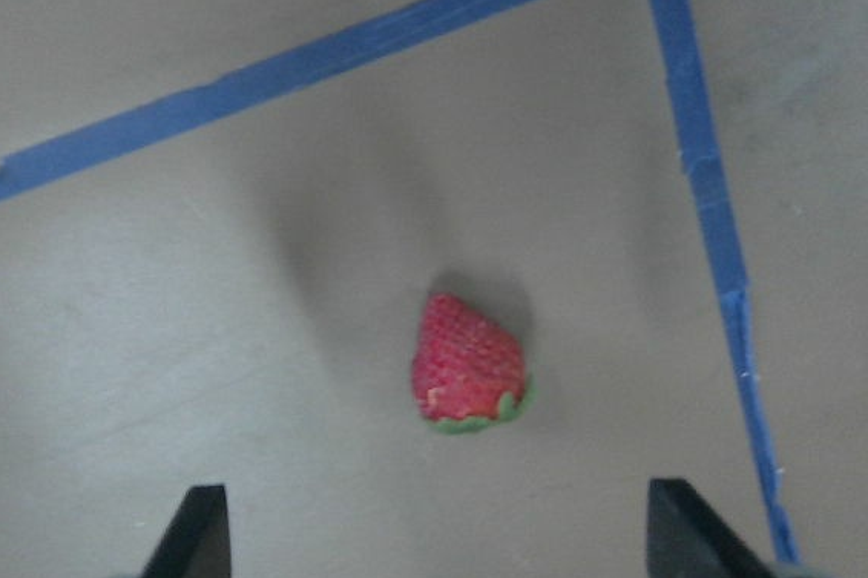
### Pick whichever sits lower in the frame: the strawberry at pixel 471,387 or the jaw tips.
In the frame, the jaw tips appear lower than the strawberry at pixel 471,387.

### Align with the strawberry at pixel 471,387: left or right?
Right!

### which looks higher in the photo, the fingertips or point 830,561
In the photo, the fingertips appear higher than point 830,561.

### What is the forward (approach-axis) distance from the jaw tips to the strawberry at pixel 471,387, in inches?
Estimated 0.6 in.

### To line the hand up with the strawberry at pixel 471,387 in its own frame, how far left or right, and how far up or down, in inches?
Move 0.4 in right and 0.8 in up.

